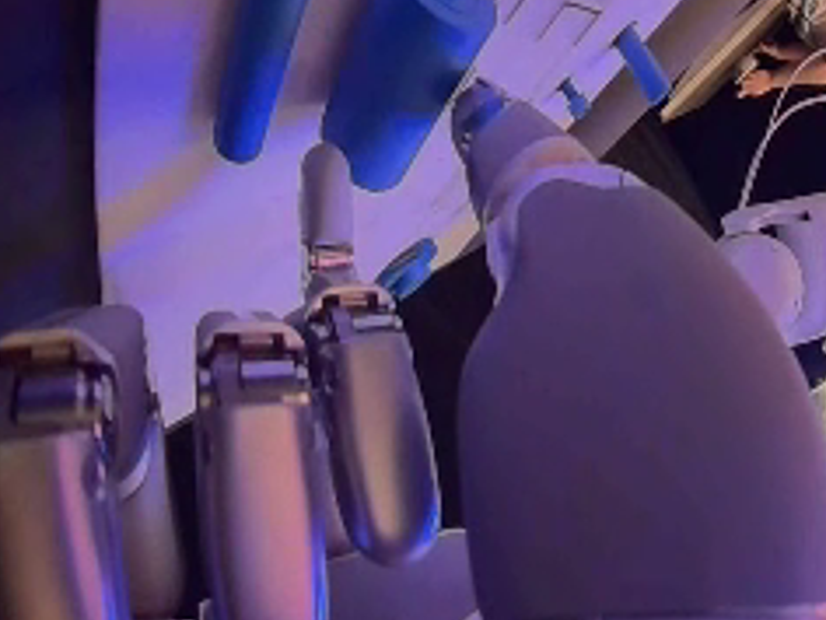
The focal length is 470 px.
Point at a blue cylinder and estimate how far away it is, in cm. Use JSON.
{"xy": [425, 22], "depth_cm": 10.5}
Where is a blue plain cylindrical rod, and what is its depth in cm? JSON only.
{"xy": [635, 54], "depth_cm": 25.6}
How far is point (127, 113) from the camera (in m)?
0.096
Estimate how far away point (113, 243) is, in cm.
12.5
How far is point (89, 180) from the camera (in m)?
0.105
